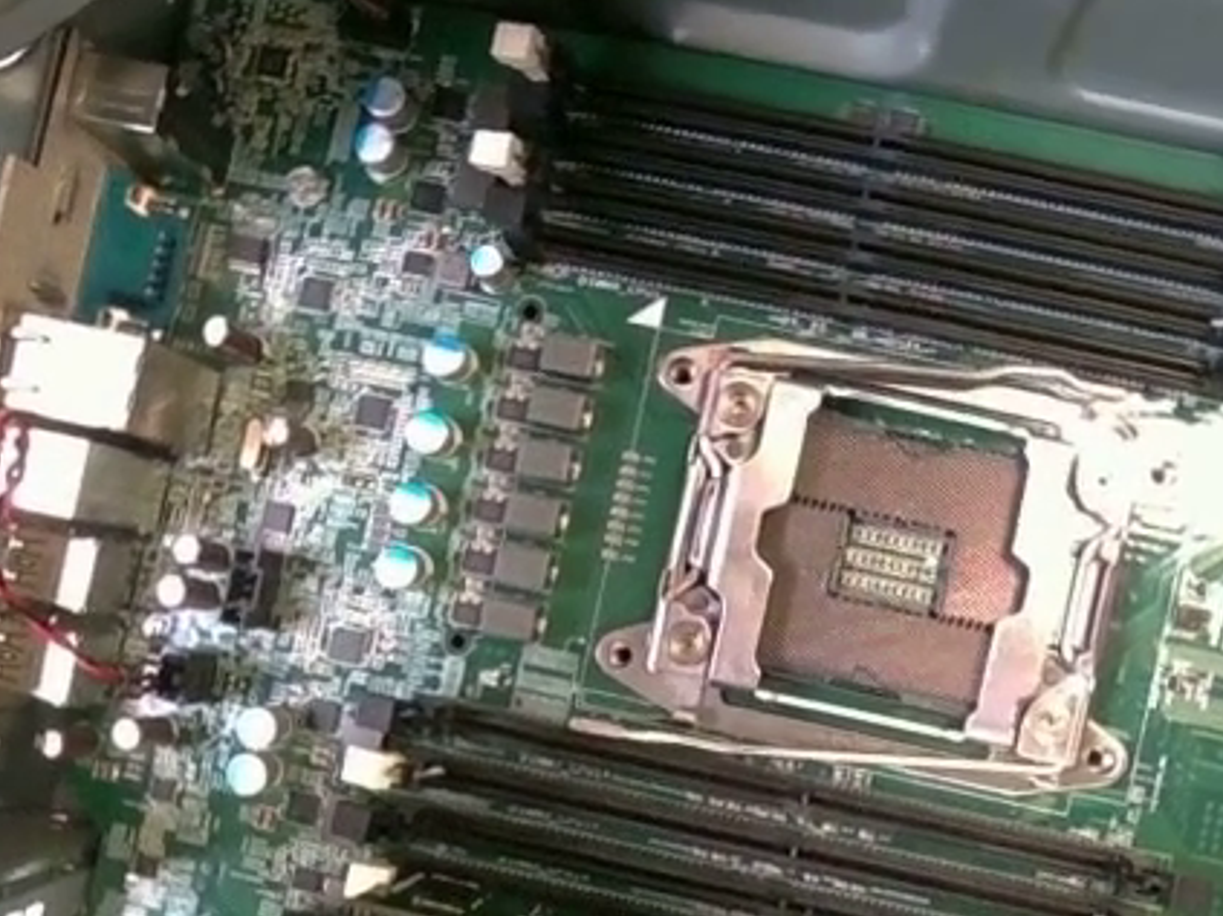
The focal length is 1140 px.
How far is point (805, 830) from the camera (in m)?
0.217
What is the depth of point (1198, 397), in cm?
21.5
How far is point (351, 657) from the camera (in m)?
0.223
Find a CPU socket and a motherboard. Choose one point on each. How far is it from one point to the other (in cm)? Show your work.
CPU socket: at (903, 530), depth ≈ 21.8 cm
Motherboard: at (735, 492), depth ≈ 21.2 cm
Difference in the image plane ≈ 3.3 cm
Depth difference = 21.8 - 21.2 = 0.6 cm
Total distance = √(difference in the image plane² + depth difference²) = √(3.3² + 0.6²) = 3.4 cm
